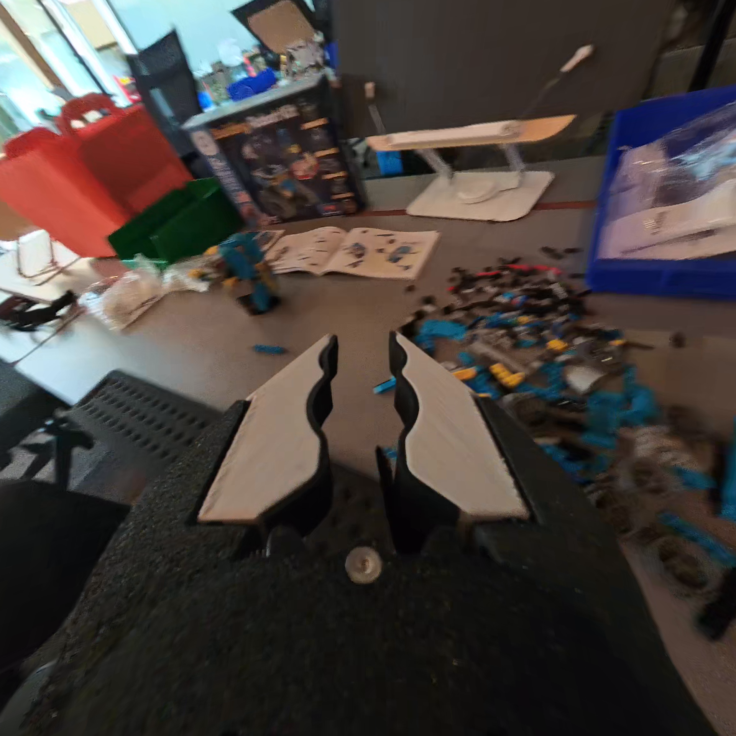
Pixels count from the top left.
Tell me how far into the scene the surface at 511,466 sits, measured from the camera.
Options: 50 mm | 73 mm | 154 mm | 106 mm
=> 73 mm
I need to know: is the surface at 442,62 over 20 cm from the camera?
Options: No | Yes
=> Yes
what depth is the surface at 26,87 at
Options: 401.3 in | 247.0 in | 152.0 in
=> 152.0 in
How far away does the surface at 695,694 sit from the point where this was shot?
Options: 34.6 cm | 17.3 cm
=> 17.3 cm
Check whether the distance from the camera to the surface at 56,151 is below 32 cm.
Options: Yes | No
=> No
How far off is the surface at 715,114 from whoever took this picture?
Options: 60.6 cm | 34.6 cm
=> 34.6 cm
